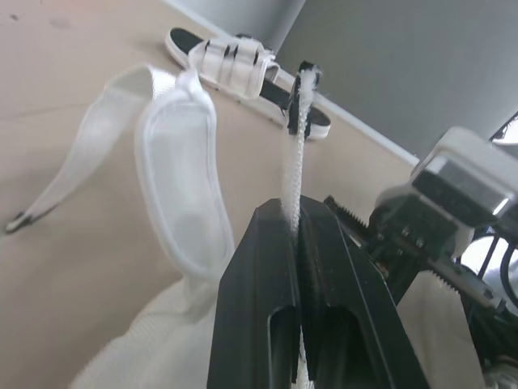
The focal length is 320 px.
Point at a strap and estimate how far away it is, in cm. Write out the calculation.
Location: (232, 64)
Edge pixels: (198, 44), (264, 77)
Apparent size = sqrt((264 - 198)^2 + (77 - 44)^2) = 74 px
Real size ≈ 9.7 cm
Distance = focal length * real size / apparent size = 320 * 9.7 / 74 = 41.9 cm
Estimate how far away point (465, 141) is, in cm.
17.3
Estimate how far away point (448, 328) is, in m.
0.27
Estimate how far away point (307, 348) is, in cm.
6.3
